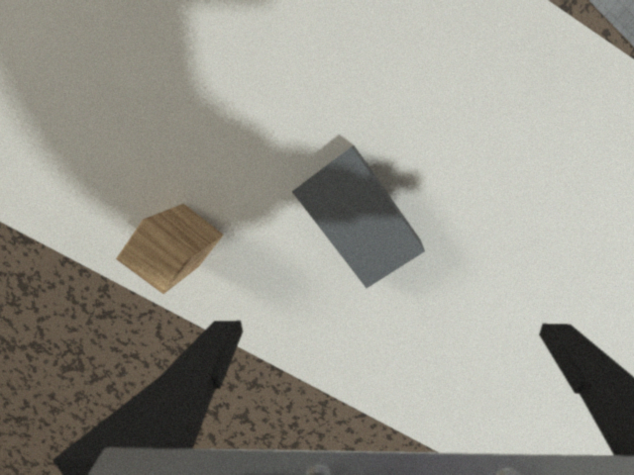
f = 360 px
Depth to the block at [360, 218], please. Use inches. 8.0
the camera and the spot at pixel [270, 406] more than 8 inches apart? Yes or no? yes
Taking depth into account, what's the distance between the spot at pixel [486, 364] and the block at [360, 218] (inches)? 5.7
Tell me how far into the scene the spot at pixel [82, 432] sits, measured from the camera. Use inches. 12.6
Depth to the spot at pixel [486, 364], please. Use inches. 9.5
Not the pixel distance, the real one: how far is the spot at pixel [82, 432] from the spot at pixel [270, 406] (inches)? 6.5
Looking at this photo, what's the depth of the spot at pixel [220, 132] (inches)? 8.9
